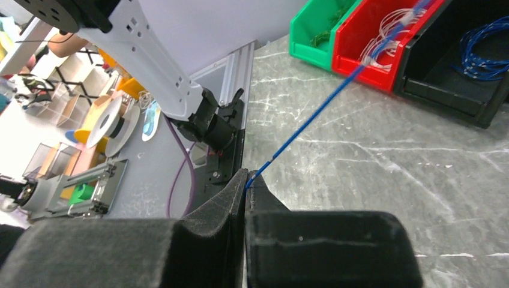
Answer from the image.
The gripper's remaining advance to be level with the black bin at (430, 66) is 248 mm.
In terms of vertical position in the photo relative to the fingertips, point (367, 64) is further up.
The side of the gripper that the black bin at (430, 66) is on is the right.
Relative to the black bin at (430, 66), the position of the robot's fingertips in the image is lower.
